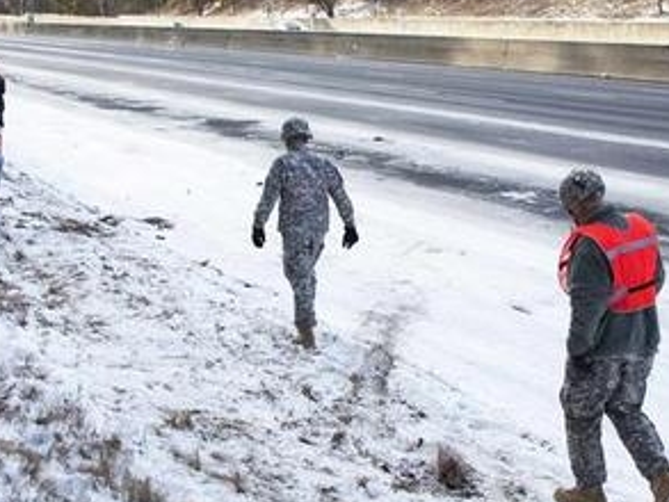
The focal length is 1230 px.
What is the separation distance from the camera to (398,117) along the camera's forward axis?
86.2ft

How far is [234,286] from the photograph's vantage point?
37.1ft

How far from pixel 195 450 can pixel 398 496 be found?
1.13 m

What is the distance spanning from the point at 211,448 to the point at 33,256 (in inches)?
214

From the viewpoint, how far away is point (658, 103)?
29.1m

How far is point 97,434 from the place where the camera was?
657 cm

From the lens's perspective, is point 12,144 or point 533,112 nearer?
point 12,144

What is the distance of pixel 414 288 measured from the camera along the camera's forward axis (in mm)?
11718

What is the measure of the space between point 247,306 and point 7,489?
500 cm

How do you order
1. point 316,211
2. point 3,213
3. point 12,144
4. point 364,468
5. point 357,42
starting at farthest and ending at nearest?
point 357,42
point 12,144
point 3,213
point 316,211
point 364,468

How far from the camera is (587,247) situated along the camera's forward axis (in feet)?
19.9

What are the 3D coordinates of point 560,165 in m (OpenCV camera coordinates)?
(3.54, -1.34, 19.10)

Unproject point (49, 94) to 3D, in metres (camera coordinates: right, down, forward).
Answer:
(-7.57, -4.17, 33.43)

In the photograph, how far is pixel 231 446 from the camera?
272 inches

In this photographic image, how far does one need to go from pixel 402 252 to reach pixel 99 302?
13.9ft

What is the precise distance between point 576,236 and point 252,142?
53.6 ft

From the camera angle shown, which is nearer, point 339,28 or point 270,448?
point 270,448

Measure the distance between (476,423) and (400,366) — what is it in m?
1.33

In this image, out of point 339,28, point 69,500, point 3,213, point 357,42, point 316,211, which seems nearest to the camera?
point 69,500

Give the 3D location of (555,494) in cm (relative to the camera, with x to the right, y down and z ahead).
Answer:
(118, 130, 651)

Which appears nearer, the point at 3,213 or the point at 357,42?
the point at 3,213

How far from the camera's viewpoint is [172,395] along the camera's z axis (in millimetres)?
7684

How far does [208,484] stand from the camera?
623 centimetres
